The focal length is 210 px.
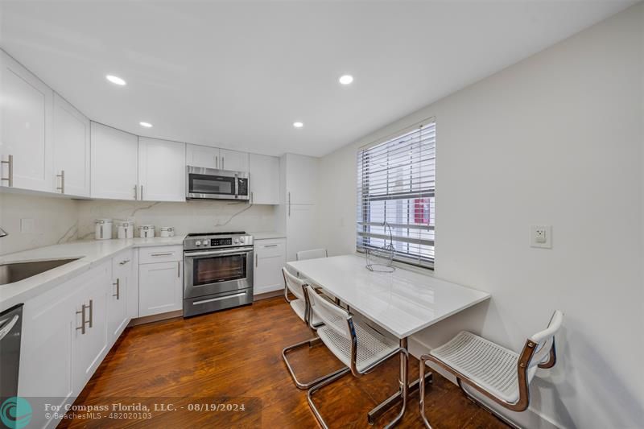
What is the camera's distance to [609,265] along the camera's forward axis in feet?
3.38

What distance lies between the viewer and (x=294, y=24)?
108 cm

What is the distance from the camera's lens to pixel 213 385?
1598mm

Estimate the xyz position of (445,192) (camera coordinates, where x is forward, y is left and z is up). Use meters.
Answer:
(1.75, -1.02, 0.18)

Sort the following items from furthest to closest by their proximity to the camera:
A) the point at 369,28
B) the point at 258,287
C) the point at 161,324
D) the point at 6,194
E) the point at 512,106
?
the point at 258,287, the point at 161,324, the point at 6,194, the point at 512,106, the point at 369,28

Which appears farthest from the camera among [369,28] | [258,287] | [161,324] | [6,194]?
[258,287]

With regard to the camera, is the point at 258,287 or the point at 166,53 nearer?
the point at 166,53

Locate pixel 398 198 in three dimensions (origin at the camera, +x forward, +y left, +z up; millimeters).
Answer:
(2223, -792, 168)

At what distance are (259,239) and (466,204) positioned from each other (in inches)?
98.1

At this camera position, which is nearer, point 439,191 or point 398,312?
point 398,312

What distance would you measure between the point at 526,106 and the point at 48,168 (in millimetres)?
3350

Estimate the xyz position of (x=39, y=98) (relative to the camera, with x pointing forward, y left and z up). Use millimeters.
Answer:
(1510, 2002, 820)

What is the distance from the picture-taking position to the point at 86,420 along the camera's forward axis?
52.0 inches

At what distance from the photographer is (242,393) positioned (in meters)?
1.54

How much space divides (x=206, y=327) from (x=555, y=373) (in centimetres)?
290

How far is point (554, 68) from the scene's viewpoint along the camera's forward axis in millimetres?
1204

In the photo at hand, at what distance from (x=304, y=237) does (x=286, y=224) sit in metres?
0.38

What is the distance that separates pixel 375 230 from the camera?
252 centimetres

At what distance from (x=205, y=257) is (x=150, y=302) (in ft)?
2.36

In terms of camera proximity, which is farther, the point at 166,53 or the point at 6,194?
the point at 6,194

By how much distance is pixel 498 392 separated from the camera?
3.34 ft

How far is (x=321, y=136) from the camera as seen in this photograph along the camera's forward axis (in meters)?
2.62

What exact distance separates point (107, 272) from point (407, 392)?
8.28 ft
